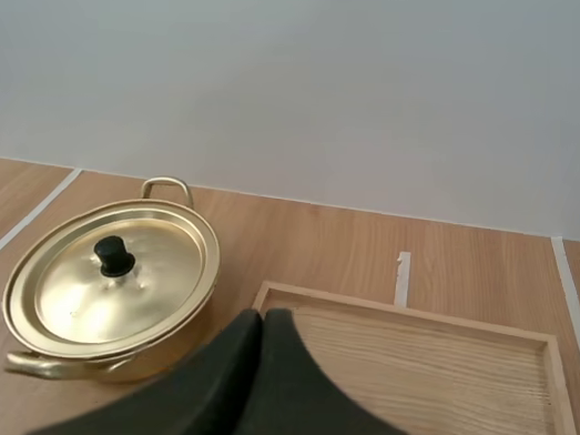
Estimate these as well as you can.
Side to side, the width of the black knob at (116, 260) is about 2.2 centimeters.
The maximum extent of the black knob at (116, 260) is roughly 3.3 centimeters.
